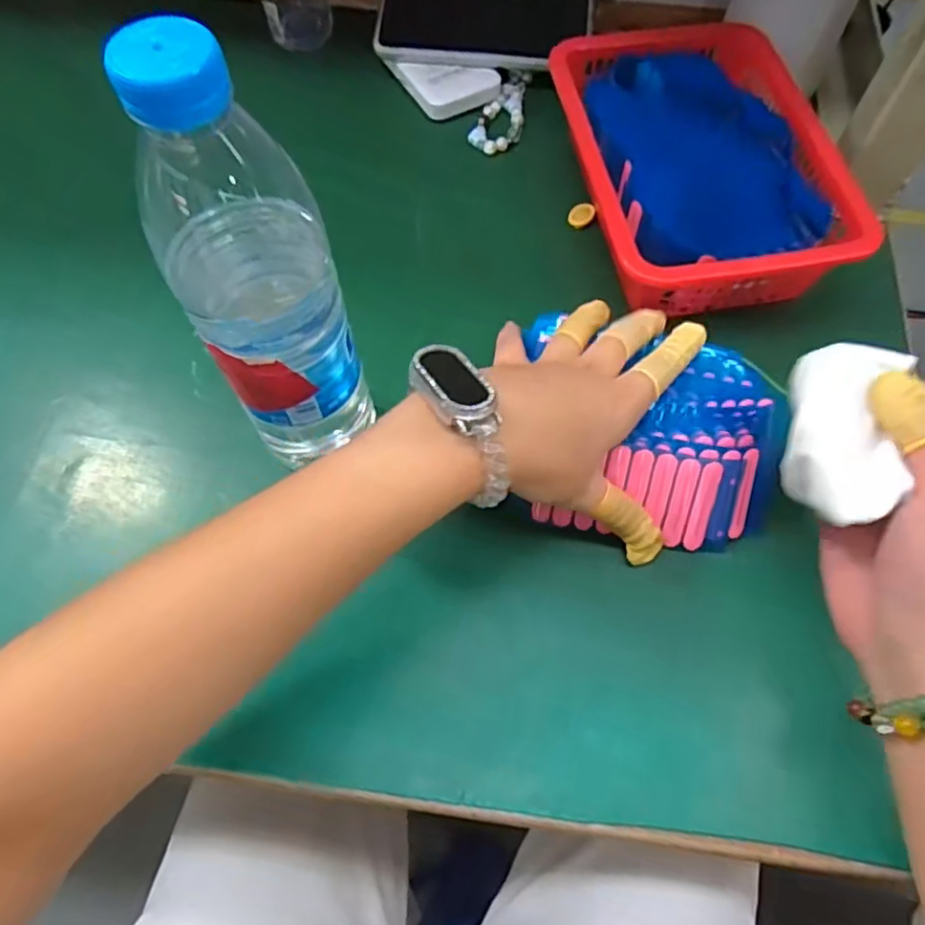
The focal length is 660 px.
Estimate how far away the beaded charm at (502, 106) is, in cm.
51.2
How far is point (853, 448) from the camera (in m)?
0.266
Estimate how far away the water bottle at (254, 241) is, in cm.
26.0
